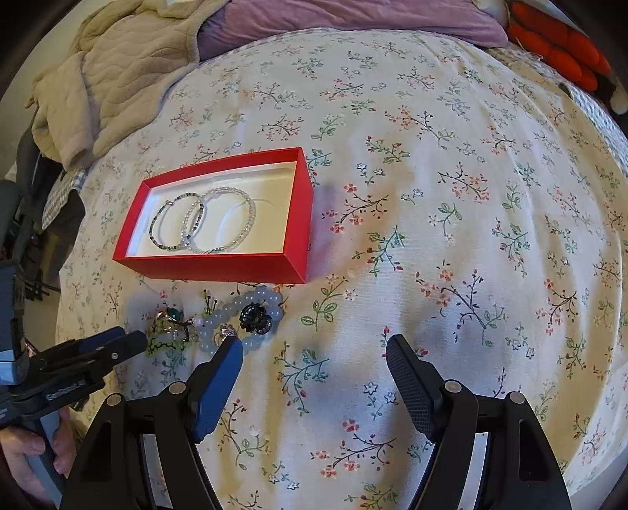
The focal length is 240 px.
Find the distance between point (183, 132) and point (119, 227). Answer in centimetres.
18.5 centimetres
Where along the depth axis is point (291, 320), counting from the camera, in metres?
0.183 metres
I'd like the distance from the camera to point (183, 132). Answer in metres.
0.304 metres
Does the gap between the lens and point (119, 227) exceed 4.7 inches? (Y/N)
Y
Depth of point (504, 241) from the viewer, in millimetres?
164 millimetres
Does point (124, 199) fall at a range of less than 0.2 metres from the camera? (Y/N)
N
